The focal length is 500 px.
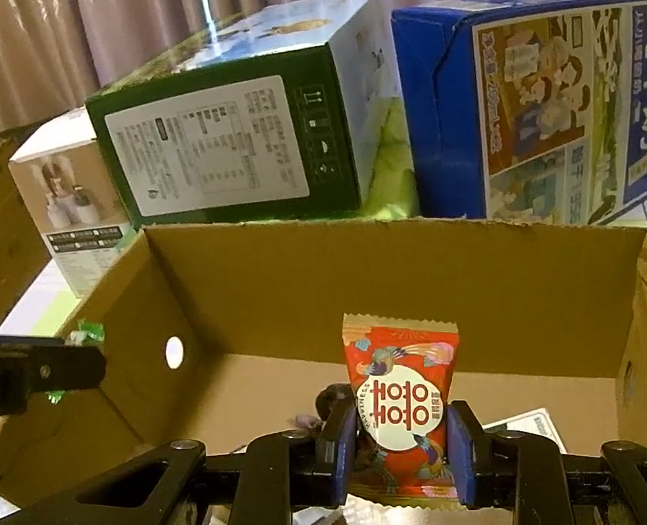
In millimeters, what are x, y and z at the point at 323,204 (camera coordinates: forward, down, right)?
(367, -42, -1)

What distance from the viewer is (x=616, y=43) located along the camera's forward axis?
1.122ft

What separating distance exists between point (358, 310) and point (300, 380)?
82mm

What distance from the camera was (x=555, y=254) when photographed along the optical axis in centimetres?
25.9

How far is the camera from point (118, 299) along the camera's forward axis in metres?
0.326

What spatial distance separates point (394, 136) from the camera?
46.4 cm

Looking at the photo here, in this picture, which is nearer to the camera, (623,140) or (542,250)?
(542,250)

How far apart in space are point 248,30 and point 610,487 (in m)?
0.419

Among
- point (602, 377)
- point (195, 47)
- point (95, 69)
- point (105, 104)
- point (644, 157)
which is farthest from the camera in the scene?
point (95, 69)

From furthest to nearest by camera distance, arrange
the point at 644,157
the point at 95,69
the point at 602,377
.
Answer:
1. the point at 95,69
2. the point at 644,157
3. the point at 602,377

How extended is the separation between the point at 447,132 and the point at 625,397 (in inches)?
8.81

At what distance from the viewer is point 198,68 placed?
0.322 meters

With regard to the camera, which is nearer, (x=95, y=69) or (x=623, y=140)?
(x=623, y=140)

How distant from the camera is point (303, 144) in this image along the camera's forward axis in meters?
0.341

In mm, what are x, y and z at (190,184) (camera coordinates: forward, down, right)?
(380, -60, -103)

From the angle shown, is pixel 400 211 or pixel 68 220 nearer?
pixel 400 211

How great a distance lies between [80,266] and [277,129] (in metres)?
0.307

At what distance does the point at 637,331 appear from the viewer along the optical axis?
24.3cm

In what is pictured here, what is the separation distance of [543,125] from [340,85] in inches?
6.28

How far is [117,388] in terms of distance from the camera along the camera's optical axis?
12.58 inches

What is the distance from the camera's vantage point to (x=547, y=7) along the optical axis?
0.300 metres

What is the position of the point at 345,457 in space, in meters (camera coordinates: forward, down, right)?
(0.100, 0.041, 0.004)

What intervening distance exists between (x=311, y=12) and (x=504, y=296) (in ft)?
0.994
